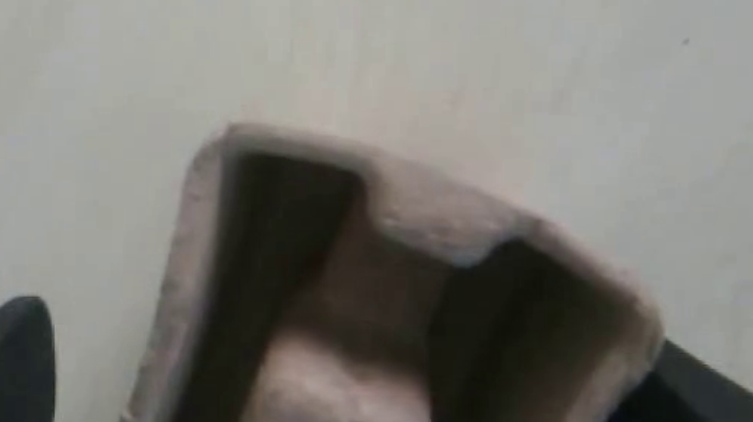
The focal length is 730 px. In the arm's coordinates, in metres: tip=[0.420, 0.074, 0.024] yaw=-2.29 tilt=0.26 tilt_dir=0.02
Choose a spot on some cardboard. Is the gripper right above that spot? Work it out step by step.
Cardboard: at (341, 317)
Going straight down, the gripper lands at: (305, 345)
Error right in the image ≈ 0.006 m
Error up in the image ≈ 0.005 m
Image right, in the arm's axes = (cos(yaw), sin(yaw)) = (cos(-2.29), sin(-2.29)) = (-0.659, -0.752)
Image up, in the arm's axes = (-sin(yaw), cos(yaw)) = (0.752, -0.659)
Move = error right × image right + error up × image up = 0.006 × (-0.659, -0.752) + 0.005 × (0.752, -0.659) = (0.000, -0.008) m
New position = tip + move = (0.420, 0.074) + (0.000, -0.008) = (0.420, 0.066) m
Distance to move = √(0.000² + (-0.008)²) = 0.008 m
Lined up (within 0.02 m)? 0.008 < 0.02, so yes
